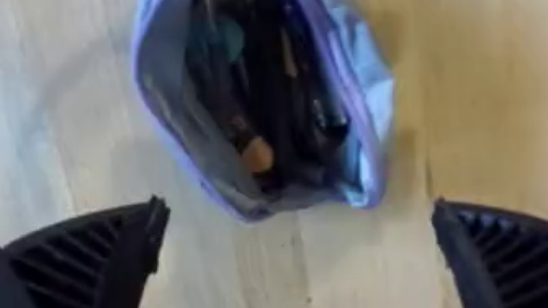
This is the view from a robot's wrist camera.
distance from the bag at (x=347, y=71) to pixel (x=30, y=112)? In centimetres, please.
roughly 19.5 centimetres

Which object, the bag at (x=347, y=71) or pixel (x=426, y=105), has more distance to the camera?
Pixel (x=426, y=105), I'd say.

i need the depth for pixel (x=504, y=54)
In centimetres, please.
It's 38.4 centimetres away.

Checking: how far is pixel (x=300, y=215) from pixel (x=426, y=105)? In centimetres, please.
roughly 10.9 centimetres

